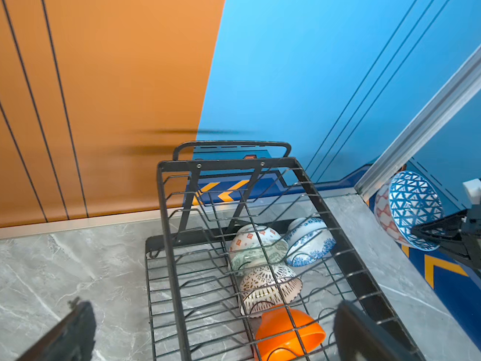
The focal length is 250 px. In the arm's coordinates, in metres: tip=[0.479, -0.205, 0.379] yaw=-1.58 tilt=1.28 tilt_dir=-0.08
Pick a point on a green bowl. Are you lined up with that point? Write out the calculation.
Green bowl: at (258, 252)
Spot straight below the gripper: below the image
Error right in the image ≈ 0.141 m
Error up in the image ≈ 0.185 m
Image right, in the arm's axes = (cos(yaw), sin(yaw)) = (cos(-1.58), sin(-1.58)) = (-0.009, -1.000)
Image up, in the arm's axes = (-sin(yaw), cos(yaw)) = (1.000, -0.009)
Move = error right * image right + error up * image up = 0.141 * (-0.009, -1.000) + 0.185 * (1.000, -0.009) = (0.184, -0.143) m
New position = tip + move = (0.479, -0.205) + (0.184, -0.143) = (0.663, -0.348) m
Length of the move = sqrt(0.184^2 + (-0.143)^2) = 0.233 m
Lined up (within 0.02 m)? 0.233 >= 0.02, so no
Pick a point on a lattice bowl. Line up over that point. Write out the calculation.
Lattice bowl: at (270, 289)
Spot straight below the gripper: below the image
Error right in the image ≈ 0.156 m
Error up in the image ≈ 0.131 m
Image right, in the arm's axes = (cos(yaw), sin(yaw)) = (cos(-1.58), sin(-1.58)) = (-0.009, -1.000)
Image up, in the arm's axes = (-sin(yaw), cos(yaw)) = (1.000, -0.009)
Move = error right * image right + error up * image up = 0.156 * (-0.009, -1.000) + 0.131 * (1.000, -0.009) = (0.130, -0.157) m
New position = tip + move = (0.479, -0.205) + (0.130, -0.157) = (0.609, -0.362) m
Length of the move = sqrt(0.130^2 + (-0.157)^2) = 0.204 m
Lined up before moving (within 0.02 m)? 0.204 >= 0.02, so no
